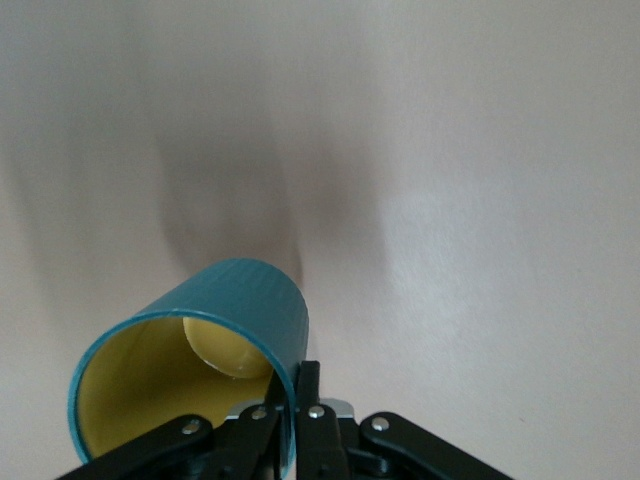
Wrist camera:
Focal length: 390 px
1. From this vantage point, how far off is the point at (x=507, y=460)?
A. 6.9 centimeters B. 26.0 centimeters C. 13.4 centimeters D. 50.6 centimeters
B.
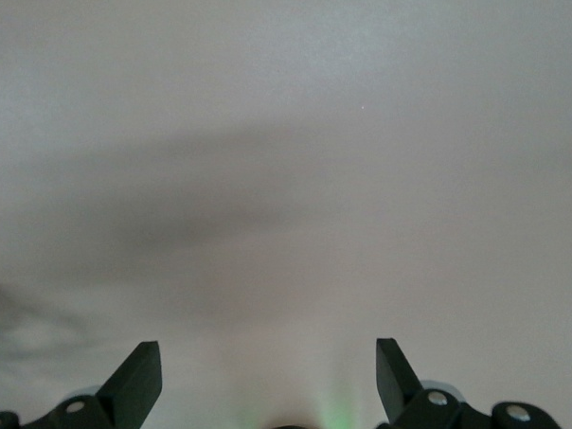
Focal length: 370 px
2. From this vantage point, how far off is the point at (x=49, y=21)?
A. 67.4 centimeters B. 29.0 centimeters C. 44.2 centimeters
C.
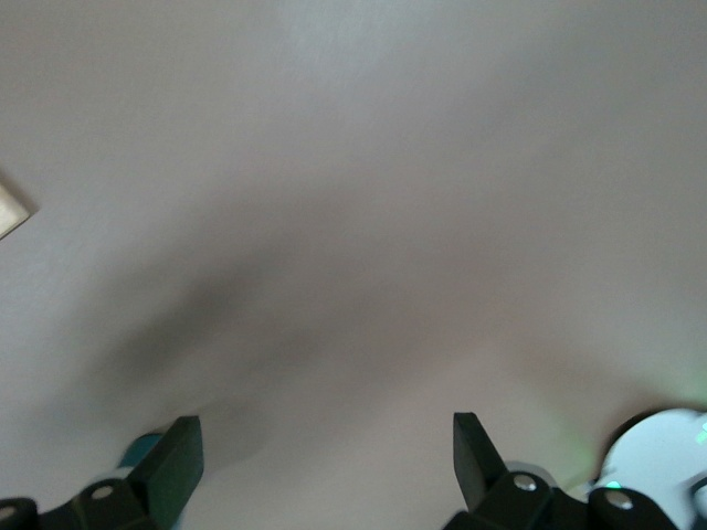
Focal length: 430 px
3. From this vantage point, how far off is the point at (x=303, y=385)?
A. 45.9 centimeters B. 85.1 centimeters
A.
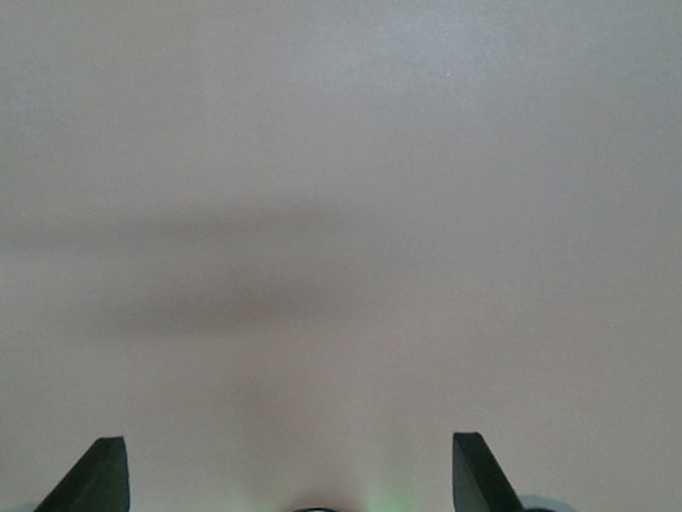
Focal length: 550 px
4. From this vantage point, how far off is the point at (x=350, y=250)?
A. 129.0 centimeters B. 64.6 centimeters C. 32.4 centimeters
B.
